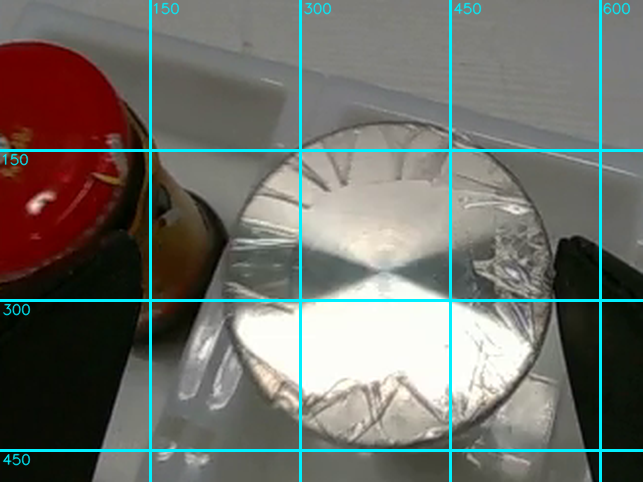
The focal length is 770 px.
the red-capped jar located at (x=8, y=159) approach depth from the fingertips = 4.2 cm
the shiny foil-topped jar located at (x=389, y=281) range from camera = 15.0 cm
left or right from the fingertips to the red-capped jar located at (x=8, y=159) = left
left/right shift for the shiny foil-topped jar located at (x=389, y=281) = right by 0.8 cm
